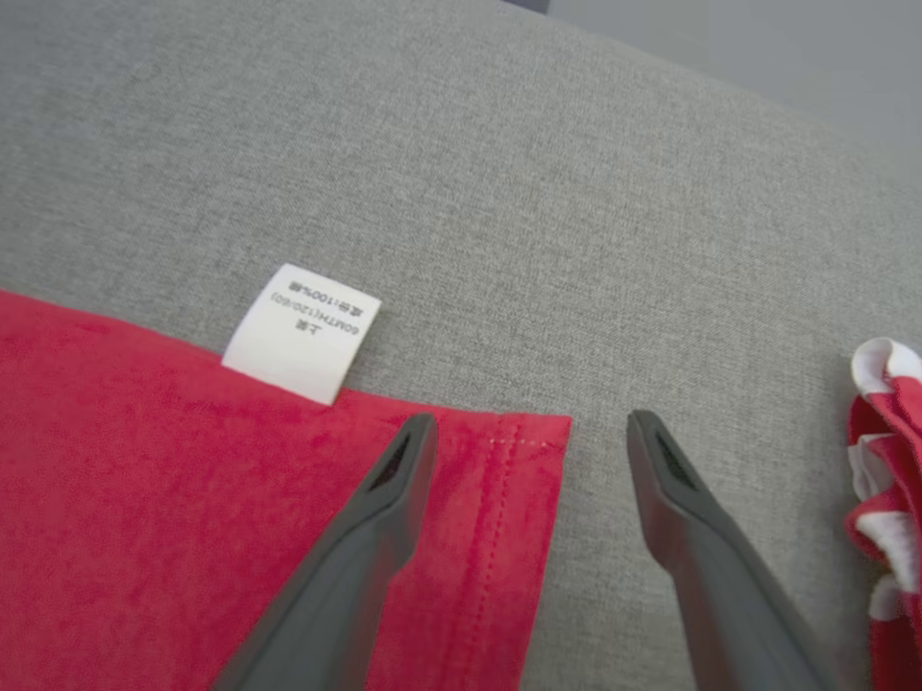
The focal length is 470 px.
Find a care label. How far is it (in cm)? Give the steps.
Location: (302, 332)
Edges: (278, 387), (324, 277)
Size in pixels = sqrt((324 - 278)**2 + (387 - 277)**2) = 119 px
Physical size ~ 2.8 cm
Depth = focal length * physical size / size in pixels = 470 * 2.8 / 119 = 11.1 cm
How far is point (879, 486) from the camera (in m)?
0.127
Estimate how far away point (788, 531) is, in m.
0.129
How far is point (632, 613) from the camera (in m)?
0.113
